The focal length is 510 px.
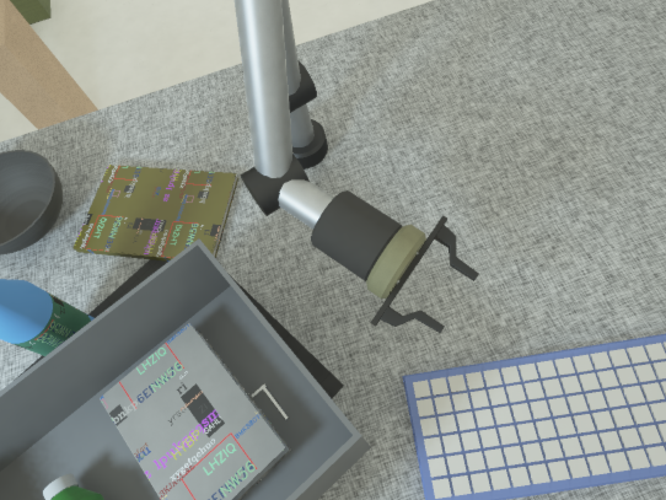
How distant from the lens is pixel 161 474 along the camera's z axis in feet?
1.737

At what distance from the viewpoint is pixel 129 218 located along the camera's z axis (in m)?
0.697

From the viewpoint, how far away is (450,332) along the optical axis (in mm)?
586

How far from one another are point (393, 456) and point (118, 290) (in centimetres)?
39.9

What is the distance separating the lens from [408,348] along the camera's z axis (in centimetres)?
58.5

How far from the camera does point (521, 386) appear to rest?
0.535 m

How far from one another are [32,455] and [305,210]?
1.370 feet

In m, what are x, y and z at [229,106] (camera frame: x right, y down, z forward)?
(-0.161, -0.223, 0.778)

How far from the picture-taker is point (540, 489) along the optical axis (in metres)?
0.497

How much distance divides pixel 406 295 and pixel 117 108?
0.551 m

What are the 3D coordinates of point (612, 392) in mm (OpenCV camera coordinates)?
(284, 144, 521)

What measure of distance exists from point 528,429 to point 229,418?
12.09 inches

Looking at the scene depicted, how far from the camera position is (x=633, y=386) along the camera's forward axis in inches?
20.60

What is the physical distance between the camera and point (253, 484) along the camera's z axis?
0.542 metres

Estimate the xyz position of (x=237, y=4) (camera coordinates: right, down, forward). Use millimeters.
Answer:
(-80, -207, 418)

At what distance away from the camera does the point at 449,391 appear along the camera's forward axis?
0.546m
